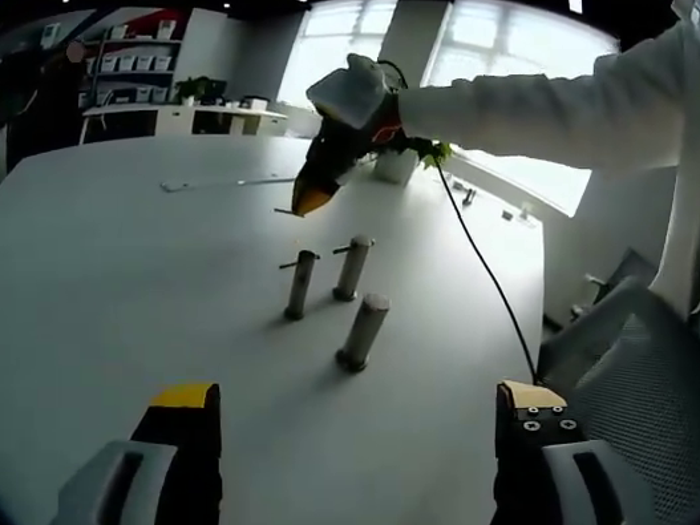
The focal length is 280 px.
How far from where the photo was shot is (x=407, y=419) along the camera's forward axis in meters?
0.184

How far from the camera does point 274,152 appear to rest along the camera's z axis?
0.844 meters

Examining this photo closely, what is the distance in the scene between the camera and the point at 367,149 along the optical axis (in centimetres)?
30.4

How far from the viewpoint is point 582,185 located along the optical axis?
5.532ft

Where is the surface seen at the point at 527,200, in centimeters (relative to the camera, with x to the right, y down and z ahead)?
(152.1, -53.9, 202.7)

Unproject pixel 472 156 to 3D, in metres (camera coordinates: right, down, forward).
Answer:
(1.113, -0.973, 2.275)

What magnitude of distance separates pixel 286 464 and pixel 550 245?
8.370 feet

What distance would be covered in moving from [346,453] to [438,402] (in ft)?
0.308

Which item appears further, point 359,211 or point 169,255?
point 359,211

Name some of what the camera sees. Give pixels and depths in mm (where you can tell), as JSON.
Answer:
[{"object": "bare pin", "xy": [364, 334], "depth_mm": 197}, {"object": "black cable", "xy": [482, 261]}]

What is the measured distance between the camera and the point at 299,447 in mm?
146

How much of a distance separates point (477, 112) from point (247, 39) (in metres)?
5.922

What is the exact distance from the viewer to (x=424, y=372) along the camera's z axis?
231 mm

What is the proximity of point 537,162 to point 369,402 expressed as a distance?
2527 millimetres

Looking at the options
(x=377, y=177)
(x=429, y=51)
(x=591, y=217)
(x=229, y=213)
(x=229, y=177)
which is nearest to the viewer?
(x=229, y=213)

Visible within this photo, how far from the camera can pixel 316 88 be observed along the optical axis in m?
0.250

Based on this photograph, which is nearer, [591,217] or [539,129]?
[539,129]

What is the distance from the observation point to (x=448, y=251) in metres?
0.503
